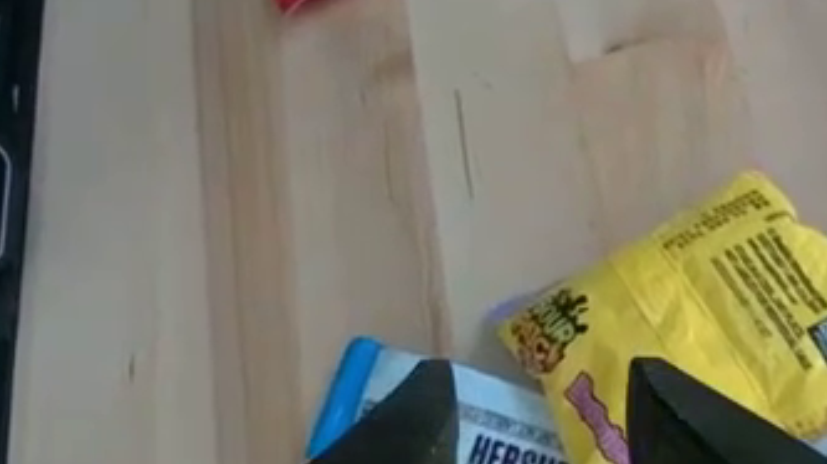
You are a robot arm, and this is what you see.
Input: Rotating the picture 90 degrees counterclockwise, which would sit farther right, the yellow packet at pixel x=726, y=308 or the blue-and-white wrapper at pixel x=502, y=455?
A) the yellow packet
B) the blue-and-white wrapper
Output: B
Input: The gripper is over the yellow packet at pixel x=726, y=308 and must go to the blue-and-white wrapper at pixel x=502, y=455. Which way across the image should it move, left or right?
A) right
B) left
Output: B
